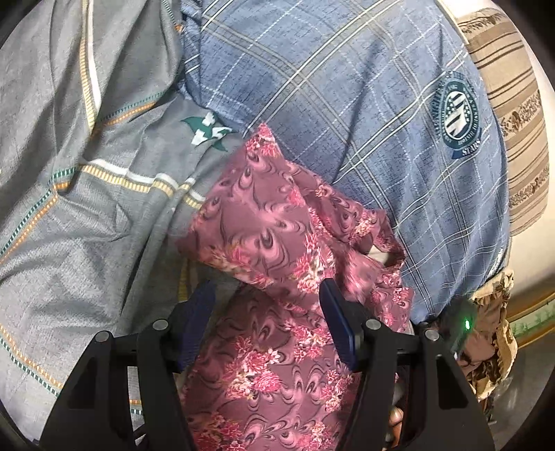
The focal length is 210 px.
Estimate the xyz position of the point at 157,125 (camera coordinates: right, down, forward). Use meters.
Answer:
(-0.121, -0.109, 0.184)

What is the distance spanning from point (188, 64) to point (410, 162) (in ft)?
1.177

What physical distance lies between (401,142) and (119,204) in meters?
0.365

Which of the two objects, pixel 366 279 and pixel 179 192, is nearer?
pixel 179 192

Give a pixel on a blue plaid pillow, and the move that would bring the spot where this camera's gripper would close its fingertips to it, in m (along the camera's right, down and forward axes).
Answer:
(347,104), offset (0.106, -0.206, 0.117)

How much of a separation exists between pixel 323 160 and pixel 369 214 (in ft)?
0.382

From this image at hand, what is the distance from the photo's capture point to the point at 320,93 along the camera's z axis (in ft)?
0.798

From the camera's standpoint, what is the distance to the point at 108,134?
0.449ft

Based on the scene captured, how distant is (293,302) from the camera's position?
0.197 metres

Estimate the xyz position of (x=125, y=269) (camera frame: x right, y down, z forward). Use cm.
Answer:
(-10.5, 3.0, 12.7)

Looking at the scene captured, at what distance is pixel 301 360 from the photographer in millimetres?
185

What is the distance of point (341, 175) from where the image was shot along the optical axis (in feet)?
1.020

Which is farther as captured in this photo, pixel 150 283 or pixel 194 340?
pixel 150 283

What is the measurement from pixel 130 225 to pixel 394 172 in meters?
0.357

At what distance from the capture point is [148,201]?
5.99 inches

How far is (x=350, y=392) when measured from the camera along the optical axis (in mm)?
212

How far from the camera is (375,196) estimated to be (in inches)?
12.76

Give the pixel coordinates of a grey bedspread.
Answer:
[86,222]

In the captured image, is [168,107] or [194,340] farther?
[168,107]
